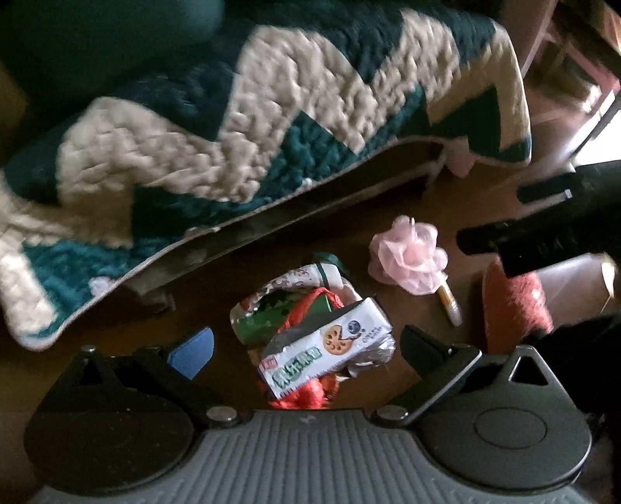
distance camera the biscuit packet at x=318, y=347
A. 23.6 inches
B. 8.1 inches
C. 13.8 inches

C

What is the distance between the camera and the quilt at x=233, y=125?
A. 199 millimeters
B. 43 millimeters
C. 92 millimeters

A

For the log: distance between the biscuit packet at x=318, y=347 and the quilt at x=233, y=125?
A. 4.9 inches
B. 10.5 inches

B

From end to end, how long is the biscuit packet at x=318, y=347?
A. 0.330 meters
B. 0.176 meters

B

